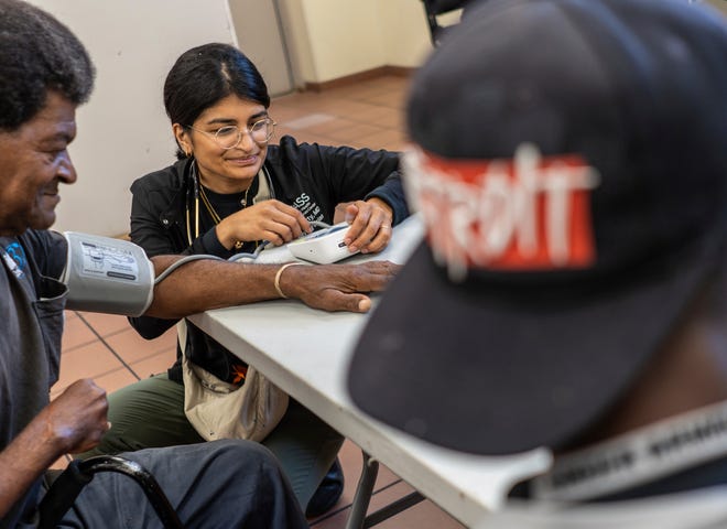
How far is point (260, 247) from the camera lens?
5.72ft

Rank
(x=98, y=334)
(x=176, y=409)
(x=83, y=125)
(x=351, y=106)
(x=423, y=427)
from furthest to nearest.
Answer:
(x=351, y=106), (x=83, y=125), (x=98, y=334), (x=176, y=409), (x=423, y=427)

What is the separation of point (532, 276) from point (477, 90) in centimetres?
10

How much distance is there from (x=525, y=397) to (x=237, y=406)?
3.66 ft

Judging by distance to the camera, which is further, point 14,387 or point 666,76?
point 14,387

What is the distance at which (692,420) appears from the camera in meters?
0.44

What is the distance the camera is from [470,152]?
1.50 ft

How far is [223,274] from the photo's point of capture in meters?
1.52

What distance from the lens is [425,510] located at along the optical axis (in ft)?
6.58

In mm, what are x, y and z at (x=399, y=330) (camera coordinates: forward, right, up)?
(541, 23, -41)

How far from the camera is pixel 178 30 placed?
13.5 ft

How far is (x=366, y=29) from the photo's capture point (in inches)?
263

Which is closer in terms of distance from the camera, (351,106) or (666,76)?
(666,76)

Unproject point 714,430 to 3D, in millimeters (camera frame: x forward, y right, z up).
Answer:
(441, 180, -85)

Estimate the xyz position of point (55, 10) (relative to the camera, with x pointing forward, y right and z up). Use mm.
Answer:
(3799, -1361, 1122)

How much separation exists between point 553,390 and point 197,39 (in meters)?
4.01

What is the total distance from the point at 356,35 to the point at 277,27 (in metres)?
0.62

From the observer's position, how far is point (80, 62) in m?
1.26

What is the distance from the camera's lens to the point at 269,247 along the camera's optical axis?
5.75 feet

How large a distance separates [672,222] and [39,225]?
39.9 inches

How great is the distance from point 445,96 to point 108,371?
2649 millimetres

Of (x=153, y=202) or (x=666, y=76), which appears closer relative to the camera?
(x=666, y=76)

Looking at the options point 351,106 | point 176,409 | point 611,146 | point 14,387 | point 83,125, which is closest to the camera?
point 611,146
